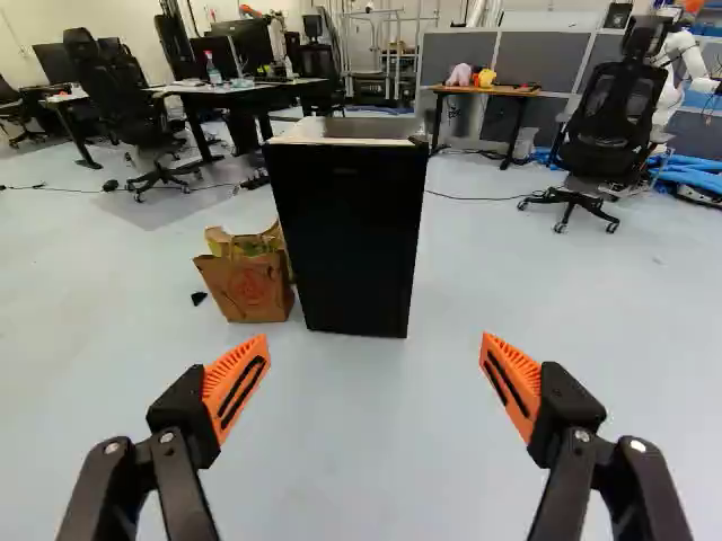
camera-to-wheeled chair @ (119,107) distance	1.71 m
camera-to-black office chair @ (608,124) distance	1.49 m
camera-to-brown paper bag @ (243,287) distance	1.16 m
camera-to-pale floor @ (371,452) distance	0.84 m
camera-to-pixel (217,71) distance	2.11 m
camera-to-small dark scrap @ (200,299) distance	1.36 m
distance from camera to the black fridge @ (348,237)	0.86 m
